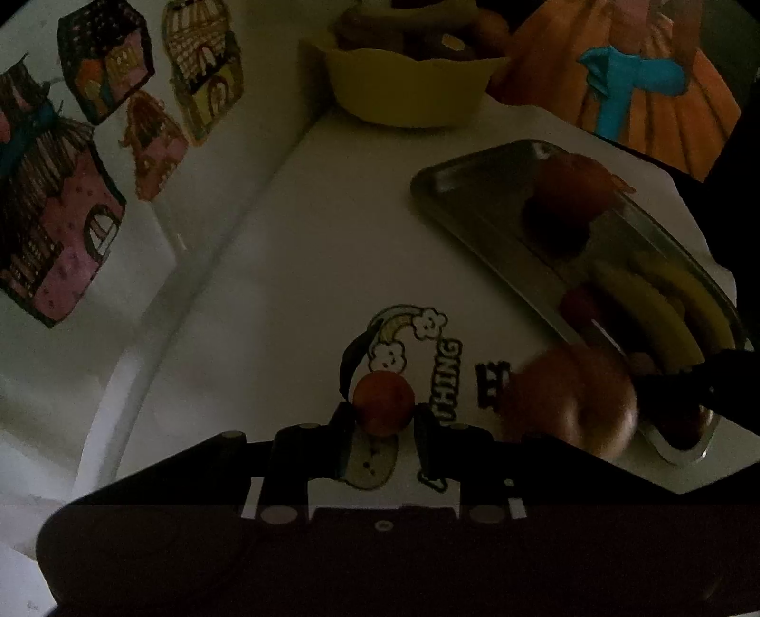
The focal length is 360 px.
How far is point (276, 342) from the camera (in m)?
0.200
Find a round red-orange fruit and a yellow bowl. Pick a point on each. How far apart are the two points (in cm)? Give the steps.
Round red-orange fruit: pixel (384, 397), depth ≈ 14.8 cm
Yellow bowl: pixel (381, 86), depth ≈ 27.3 cm
Offset in the image plane ≈ 25.1 cm
Depth offset = 27.3 - 14.8 = 12.5 cm
Distance = √(offset in the image plane² + depth offset²) = √(25.1² + 12.5²) = 28.0 cm
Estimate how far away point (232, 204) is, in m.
0.242
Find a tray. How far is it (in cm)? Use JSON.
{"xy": [476, 196], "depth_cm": 27.9}
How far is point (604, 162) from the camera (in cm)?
34.7
